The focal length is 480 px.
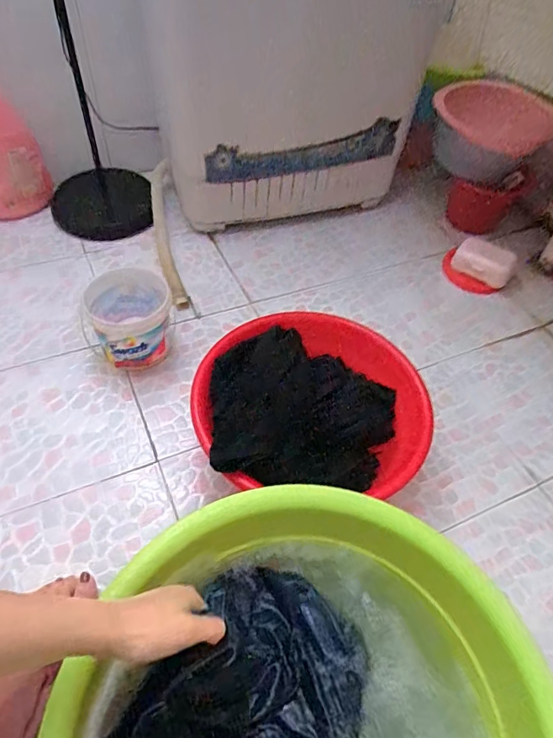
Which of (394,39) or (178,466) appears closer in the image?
(178,466)

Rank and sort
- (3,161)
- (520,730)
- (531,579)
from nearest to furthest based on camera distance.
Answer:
(520,730) → (531,579) → (3,161)

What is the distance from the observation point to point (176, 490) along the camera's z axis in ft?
2.60

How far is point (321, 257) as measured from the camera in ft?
3.78

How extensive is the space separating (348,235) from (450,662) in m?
0.93

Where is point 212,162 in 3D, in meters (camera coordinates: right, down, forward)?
(-0.138, -0.442, 1.036)

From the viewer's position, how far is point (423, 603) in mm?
577

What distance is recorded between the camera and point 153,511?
76.8 cm

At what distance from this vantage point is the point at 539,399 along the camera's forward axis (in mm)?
944

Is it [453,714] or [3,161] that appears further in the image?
[3,161]

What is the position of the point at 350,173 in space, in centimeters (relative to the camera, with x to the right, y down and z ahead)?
(17.8, -46.7, 115.5)

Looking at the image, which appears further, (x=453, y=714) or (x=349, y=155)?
(x=349, y=155)

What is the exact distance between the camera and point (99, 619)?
0.38 metres

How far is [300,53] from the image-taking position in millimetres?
945

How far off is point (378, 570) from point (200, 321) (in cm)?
61.7

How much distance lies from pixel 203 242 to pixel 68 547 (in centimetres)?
71.6

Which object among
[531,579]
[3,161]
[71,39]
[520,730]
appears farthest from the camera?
[3,161]

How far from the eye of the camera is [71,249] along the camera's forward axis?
3.587 ft

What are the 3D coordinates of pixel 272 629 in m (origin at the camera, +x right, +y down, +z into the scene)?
(-0.004, 0.305, 0.568)

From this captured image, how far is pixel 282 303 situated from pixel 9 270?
598 mm

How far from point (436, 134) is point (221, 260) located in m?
0.60

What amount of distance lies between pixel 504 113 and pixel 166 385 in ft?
3.21

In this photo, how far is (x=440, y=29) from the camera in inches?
38.23
